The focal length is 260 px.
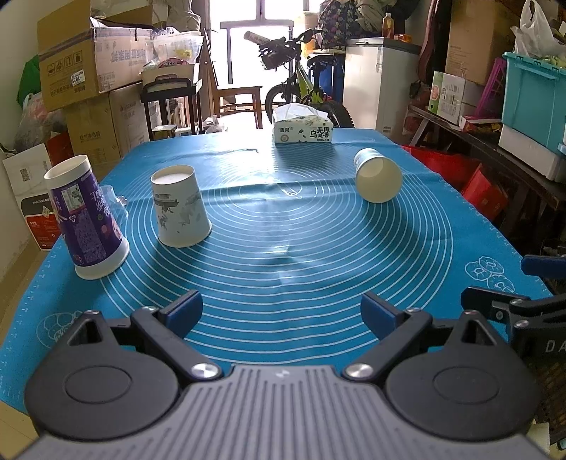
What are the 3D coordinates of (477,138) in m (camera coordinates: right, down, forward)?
(0.731, -0.350, 0.753)

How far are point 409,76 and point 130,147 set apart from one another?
1477 millimetres

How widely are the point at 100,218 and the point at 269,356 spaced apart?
0.219m

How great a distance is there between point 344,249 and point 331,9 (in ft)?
7.177

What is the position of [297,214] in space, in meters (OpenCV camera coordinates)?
(0.017, -0.021, 0.345)

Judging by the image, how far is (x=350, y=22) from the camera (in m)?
1.515

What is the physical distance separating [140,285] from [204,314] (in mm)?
83

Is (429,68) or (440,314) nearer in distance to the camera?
(440,314)

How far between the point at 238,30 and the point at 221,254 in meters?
3.169

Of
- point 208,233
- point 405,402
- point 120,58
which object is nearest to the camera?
point 405,402

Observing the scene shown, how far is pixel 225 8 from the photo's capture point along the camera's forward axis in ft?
6.982

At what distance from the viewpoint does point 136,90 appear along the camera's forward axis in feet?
2.579

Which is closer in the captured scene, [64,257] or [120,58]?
[64,257]

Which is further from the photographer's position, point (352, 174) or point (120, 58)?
point (120, 58)

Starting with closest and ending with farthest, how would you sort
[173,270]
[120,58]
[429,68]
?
1. [173,270]
2. [120,58]
3. [429,68]

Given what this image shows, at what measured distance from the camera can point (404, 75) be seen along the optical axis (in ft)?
4.000

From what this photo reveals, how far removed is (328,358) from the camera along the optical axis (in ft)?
0.612

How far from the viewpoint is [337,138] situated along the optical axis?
611 millimetres

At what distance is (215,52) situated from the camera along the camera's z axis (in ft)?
7.816

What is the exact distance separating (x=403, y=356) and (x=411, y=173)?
470mm

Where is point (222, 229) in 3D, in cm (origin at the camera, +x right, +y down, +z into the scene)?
(-7.6, -0.2, 32.0)

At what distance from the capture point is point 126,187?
0.418 metres

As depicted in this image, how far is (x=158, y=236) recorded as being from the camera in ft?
0.984
